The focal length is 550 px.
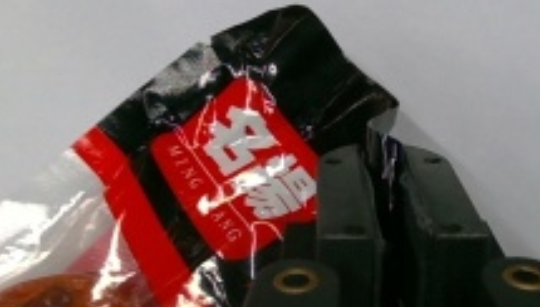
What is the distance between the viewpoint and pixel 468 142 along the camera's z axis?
146mm

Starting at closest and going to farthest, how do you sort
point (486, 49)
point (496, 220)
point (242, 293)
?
point (242, 293) < point (496, 220) < point (486, 49)

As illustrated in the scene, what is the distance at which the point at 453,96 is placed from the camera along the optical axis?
0.504 ft

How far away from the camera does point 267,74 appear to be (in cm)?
13.7

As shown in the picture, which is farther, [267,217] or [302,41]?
[302,41]

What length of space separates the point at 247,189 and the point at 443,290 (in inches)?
2.02

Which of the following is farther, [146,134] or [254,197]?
[146,134]

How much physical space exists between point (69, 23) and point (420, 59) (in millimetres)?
117

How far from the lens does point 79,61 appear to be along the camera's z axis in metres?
0.18

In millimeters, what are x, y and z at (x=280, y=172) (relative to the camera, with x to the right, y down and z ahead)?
(2, 4, 112)

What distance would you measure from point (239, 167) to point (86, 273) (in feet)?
0.13

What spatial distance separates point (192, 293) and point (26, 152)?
91mm

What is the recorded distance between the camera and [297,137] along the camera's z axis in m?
0.12

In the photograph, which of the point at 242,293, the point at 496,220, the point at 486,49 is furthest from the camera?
the point at 486,49

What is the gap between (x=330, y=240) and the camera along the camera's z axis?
7.5cm

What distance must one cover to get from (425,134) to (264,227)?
0.217 ft

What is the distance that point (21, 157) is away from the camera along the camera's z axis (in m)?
0.17

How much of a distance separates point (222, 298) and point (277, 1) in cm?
11.3

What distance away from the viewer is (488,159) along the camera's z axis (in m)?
0.14

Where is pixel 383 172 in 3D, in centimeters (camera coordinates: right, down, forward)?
(2.1, 0.3, 9.9)

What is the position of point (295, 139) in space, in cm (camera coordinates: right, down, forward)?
(0.6, -0.3, 11.7)

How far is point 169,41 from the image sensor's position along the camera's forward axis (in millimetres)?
180

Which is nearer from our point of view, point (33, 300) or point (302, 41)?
point (33, 300)
